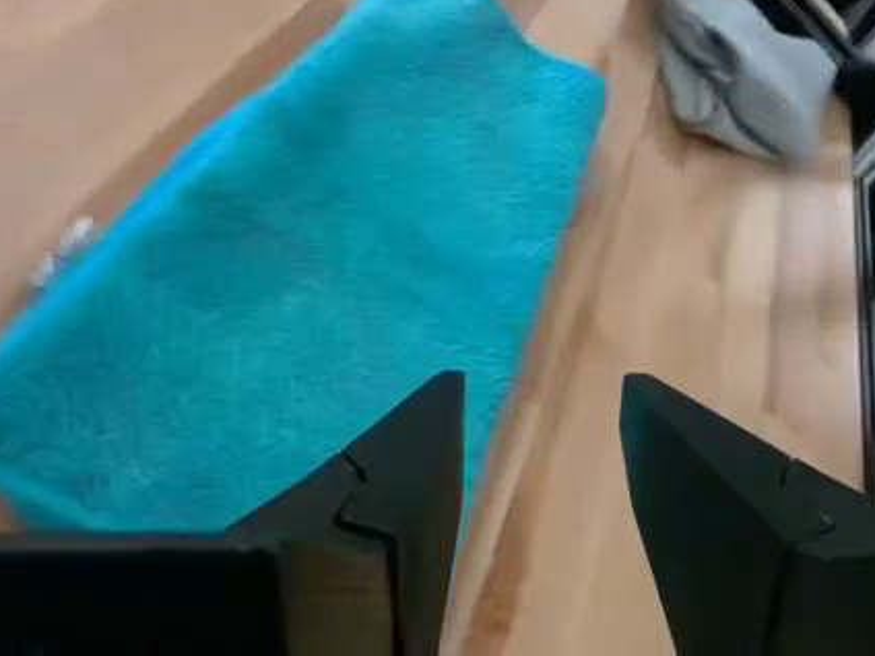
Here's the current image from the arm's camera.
Work out how far the teal towel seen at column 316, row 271 is from the camera's viewpoint. Use a full sentence.
In this image, the depth of the teal towel is roughly 240 millimetres.

Would a move to the left bring the gripper in line with the teal towel? Write 1 for yes and 0 for no.
1

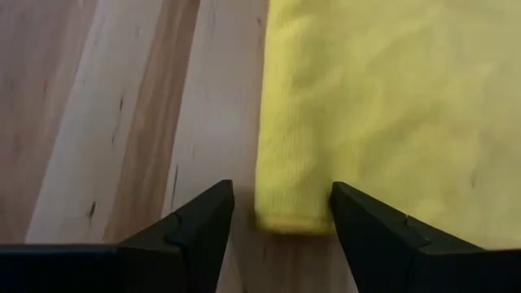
Work out how far the yellow microfiber towel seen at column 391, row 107 is from the camera's viewpoint. Use a full sentence.
In this image, the depth of the yellow microfiber towel is roughly 140 millimetres.

Would a move to the left bring the gripper in line with the yellow microfiber towel? Write 1 for yes and 0 for no.
0

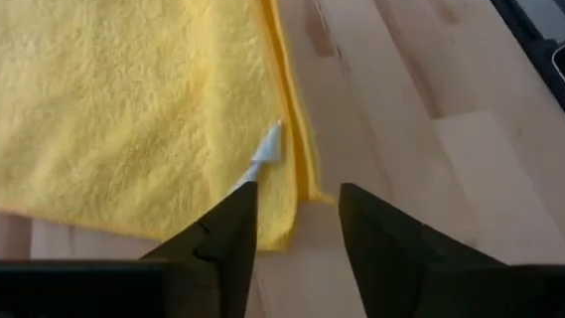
Work out how far the yellow towel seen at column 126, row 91 is from the camera's viewpoint. Use a full sentence.
In this image, the depth of the yellow towel is roughly 187 millimetres.

Would a move to the left bring the gripper in line with the yellow towel? Write 1 for yes and 0 for no.
1

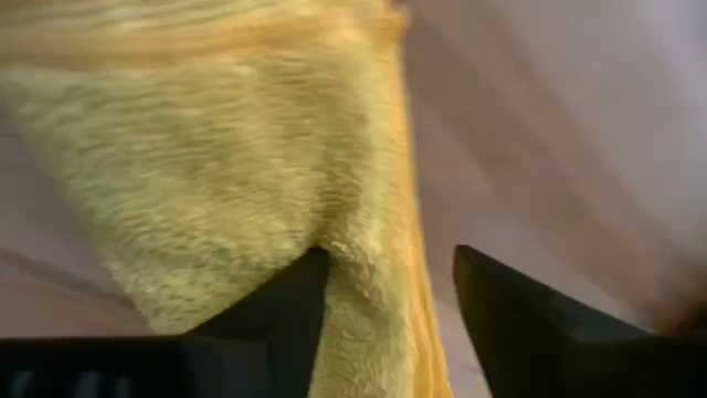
Work out how far the yellow microfiber towel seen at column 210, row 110 is from the camera's viewpoint. Use a full sentence.
In this image, the depth of the yellow microfiber towel is roughly 88 millimetres.

Would a move to the left bring the gripper in line with the yellow microfiber towel? Write 1 for yes and 0 for no.
1

